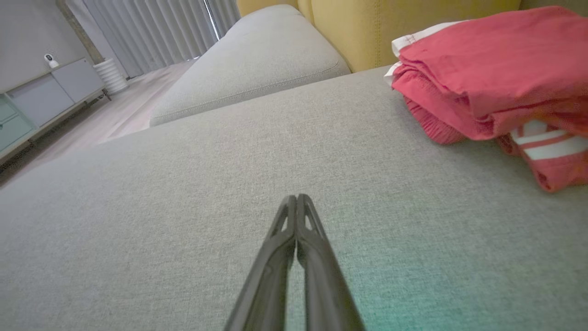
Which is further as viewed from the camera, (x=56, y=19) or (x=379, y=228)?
(x=56, y=19)

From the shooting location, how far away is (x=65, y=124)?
7.548 feet

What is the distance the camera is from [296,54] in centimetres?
59.2

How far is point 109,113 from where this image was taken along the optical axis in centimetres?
215.6

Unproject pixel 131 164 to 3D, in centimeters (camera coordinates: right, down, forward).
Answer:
(-20.6, -2.4, 28.2)

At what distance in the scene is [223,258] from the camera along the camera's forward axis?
0.496 ft

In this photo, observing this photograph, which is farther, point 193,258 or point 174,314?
point 193,258

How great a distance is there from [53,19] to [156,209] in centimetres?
377.8

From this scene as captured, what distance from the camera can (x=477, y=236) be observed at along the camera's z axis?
12.4 cm

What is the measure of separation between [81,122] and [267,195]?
297.1cm

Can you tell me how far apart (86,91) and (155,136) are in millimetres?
2936

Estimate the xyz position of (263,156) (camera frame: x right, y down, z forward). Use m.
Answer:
(-0.029, -0.027, 0.219)

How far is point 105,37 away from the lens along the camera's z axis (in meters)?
3.028

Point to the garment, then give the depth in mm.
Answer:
(496,77), 130 mm

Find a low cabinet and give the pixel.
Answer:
[42,100]

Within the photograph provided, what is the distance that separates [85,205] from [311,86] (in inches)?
12.90

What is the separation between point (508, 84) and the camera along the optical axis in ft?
0.399

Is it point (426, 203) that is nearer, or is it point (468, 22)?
point (426, 203)

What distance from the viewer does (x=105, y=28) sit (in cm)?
299.5
